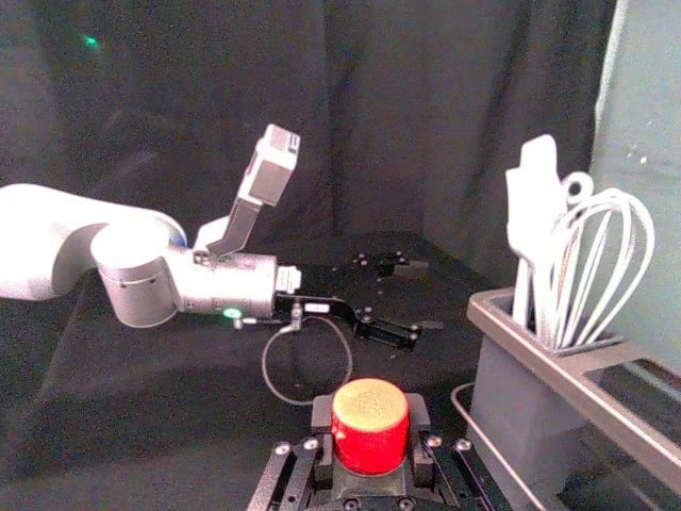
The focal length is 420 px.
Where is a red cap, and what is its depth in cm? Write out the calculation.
Position in the image: (369, 410)
Edge pixels: (370, 378), (370, 474)
Apparent span = 474 - 378 = 96 px
True span ≈ 3.1 cm
Distance = focal length × true span / apparent span = 420 × 3.1 / 96 = 13.6 cm
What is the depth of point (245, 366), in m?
0.453
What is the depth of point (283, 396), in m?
0.413
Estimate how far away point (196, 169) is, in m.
0.735
